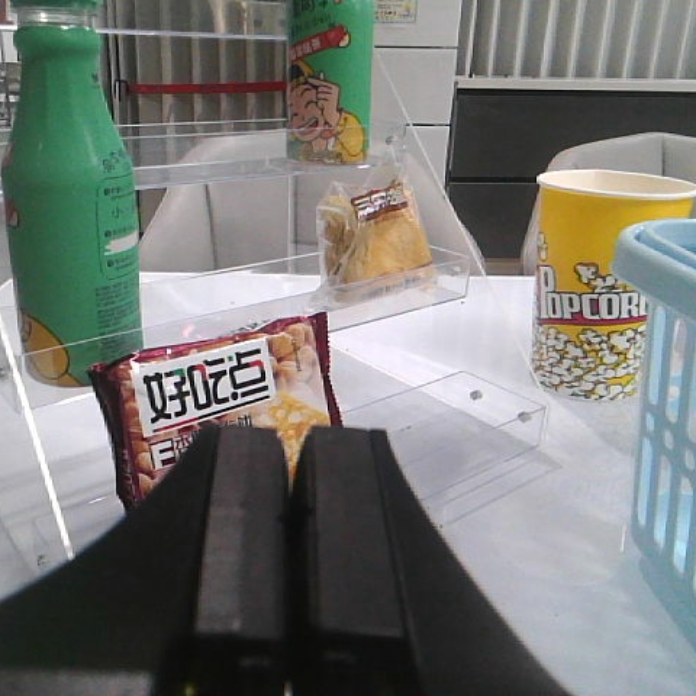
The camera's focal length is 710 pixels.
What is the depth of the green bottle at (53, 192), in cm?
34.1
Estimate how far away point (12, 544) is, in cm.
41.3
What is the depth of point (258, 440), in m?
0.11
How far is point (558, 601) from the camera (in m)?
0.37
